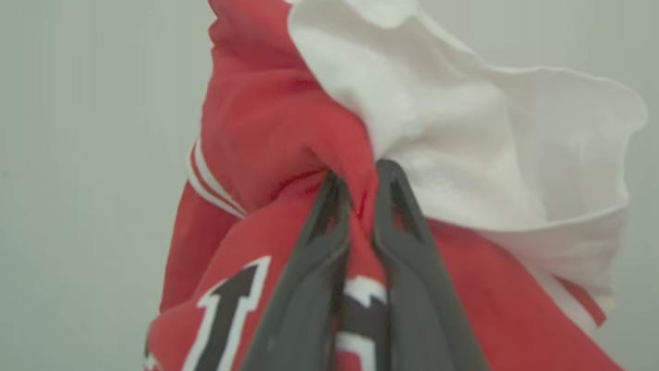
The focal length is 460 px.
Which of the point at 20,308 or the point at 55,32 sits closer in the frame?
the point at 55,32

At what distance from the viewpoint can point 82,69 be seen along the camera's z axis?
35.4 centimetres

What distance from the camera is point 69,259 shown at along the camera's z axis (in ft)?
1.34

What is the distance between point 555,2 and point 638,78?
0.11 metres

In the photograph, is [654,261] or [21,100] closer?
[21,100]

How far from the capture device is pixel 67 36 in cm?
34.5

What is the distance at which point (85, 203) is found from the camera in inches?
15.42

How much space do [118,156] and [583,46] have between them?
407mm

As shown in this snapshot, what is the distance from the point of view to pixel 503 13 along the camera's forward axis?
0.36m

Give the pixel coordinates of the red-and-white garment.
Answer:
(263, 97)

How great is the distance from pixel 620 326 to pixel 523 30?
1.120 feet

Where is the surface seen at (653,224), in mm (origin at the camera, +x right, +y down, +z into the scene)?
(329, 40, 434)

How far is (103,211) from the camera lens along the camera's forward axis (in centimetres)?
39.5

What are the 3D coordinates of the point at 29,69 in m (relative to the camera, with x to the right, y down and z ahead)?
(-0.233, -0.090, 0.351)

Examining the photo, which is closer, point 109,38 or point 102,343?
point 109,38

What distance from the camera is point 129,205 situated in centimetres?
39.5

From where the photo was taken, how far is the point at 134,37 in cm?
34.8

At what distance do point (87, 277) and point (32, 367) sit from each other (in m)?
0.12
